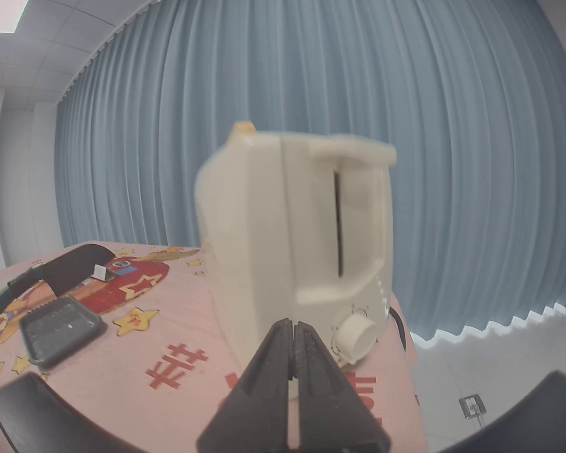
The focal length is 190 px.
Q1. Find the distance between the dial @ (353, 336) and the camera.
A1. around 9.7 centimetres

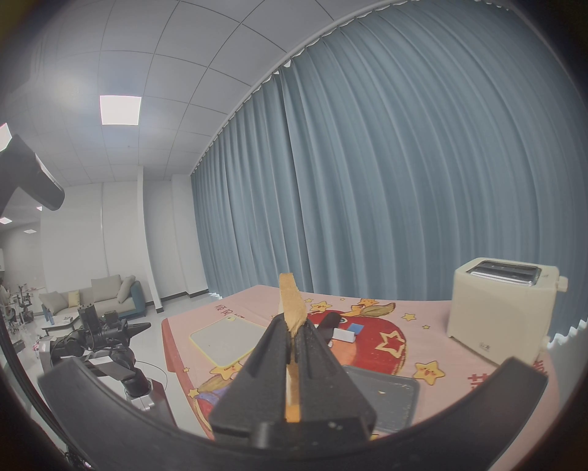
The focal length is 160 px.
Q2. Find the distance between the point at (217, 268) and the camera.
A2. around 268.6 centimetres

